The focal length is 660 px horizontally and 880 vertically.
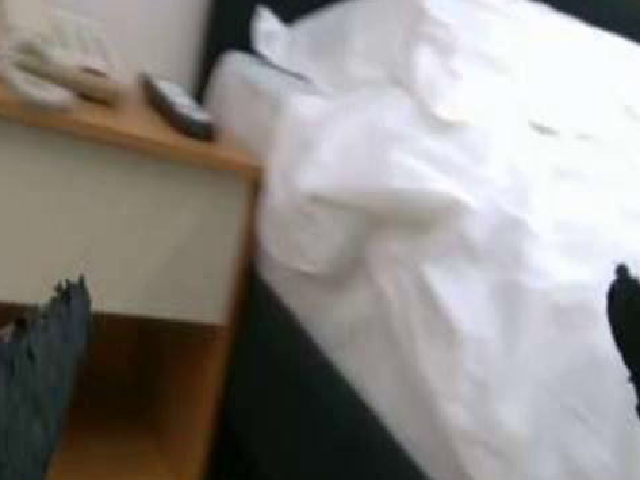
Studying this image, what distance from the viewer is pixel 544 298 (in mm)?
473

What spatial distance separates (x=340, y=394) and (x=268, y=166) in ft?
0.703

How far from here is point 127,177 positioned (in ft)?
2.210

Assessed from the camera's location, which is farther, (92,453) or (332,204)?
(92,453)

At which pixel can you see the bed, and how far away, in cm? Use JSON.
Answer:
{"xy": [598, 229], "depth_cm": 51.8}

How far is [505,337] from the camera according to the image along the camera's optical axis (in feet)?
1.564

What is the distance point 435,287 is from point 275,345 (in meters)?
0.265

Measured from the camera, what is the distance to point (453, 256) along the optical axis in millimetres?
533

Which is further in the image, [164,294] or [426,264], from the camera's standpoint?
[164,294]

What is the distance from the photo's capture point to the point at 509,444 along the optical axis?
1.476ft

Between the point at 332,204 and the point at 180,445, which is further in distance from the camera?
the point at 180,445

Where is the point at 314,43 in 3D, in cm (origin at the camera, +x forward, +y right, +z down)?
(96.1, -0.9, -20.7)

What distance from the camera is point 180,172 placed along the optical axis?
2.286ft

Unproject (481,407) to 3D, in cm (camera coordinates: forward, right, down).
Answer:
(46.7, 11.4, 9.0)

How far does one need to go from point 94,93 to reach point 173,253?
0.495 feet

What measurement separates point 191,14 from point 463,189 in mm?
592

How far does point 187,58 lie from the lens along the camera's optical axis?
1.024 metres

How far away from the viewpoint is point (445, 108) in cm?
66.9
